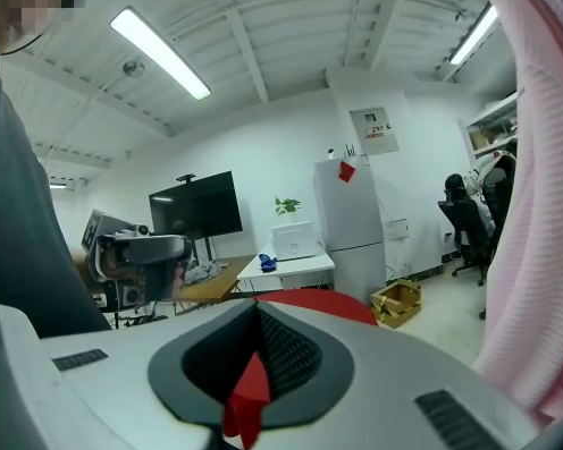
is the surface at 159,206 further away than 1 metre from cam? yes
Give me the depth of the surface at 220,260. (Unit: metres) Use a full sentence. The scene depth at the surface at 220,260 is 1.74 metres.
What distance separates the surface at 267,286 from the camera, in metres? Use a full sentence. From the viewpoint of this photo, the surface at 267,286 is 2.18 metres away.
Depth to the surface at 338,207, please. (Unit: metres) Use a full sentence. From the viewpoint of this photo, the surface at 338,207 is 1.50 metres away.
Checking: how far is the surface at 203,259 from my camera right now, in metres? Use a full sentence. The estimated depth of the surface at 203,259 from the camera is 2.20 metres.
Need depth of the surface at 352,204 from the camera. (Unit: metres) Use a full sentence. The surface at 352,204 appears at a camera distance of 1.49 metres.
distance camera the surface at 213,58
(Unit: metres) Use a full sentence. The depth of the surface at 213,58 is 1.24 metres.
